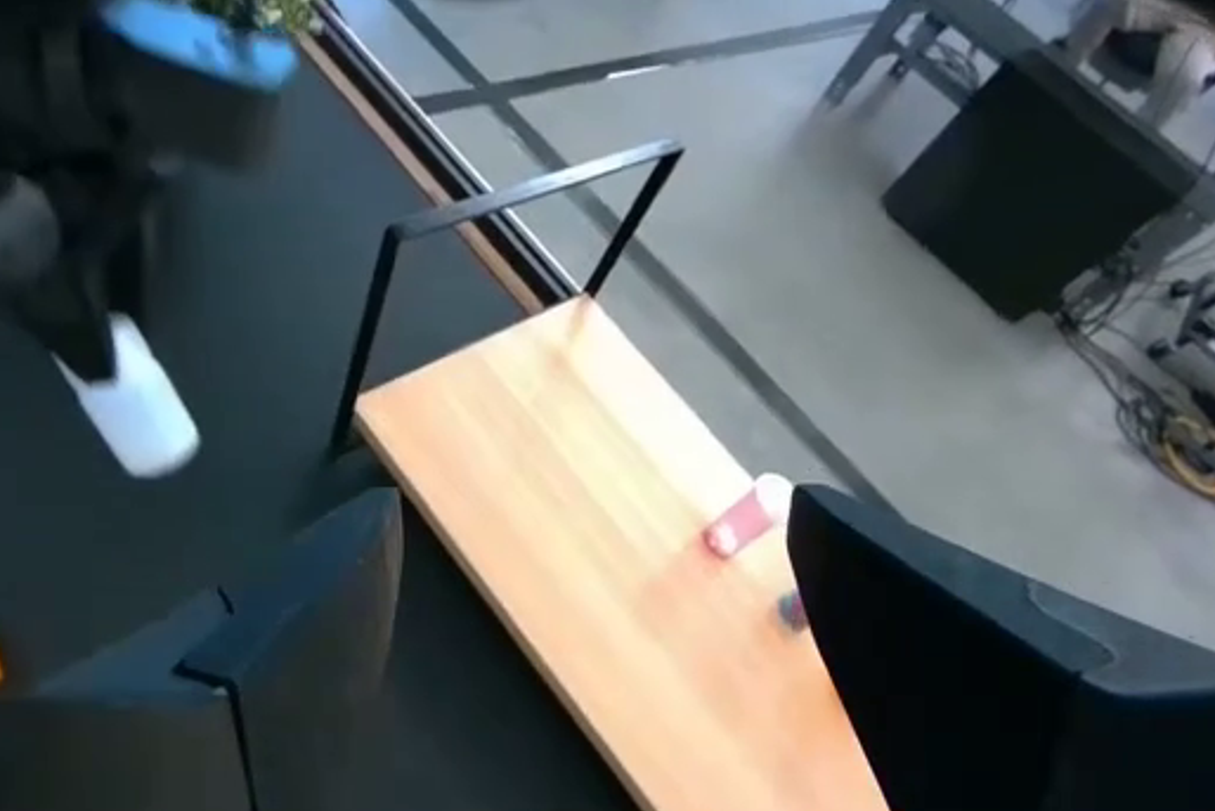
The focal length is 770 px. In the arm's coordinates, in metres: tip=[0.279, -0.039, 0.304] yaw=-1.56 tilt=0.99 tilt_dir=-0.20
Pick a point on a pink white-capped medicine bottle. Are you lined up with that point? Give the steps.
Pink white-capped medicine bottle: pixel (759, 511)
Where the gripper would land, going straight down: (360, 800)
Error right in the image ~ 0.187 m
Error up in the image ~ 0.138 m
Image right, in the arm's axes = (cos(yaw), sin(yaw)) = (cos(-1.56), sin(-1.56)) = (0.011, -1.000)
Image up, in the arm's axes = (-sin(yaw), cos(yaw)) = (1.000, 0.011)
Move = error right * image right + error up * image up = 0.187 * (0.011, -1.000) + 0.138 * (1.000, 0.011) = (0.140, -0.185) m
Target = tip + move = (0.279, -0.039) + (0.140, -0.185) = (0.419, -0.224) m
Length of the move = sqrt(0.140**2 + (-0.185)**2) = 0.232 m
Lined up (within 0.02 m)? 0.232 >= 0.02, so no
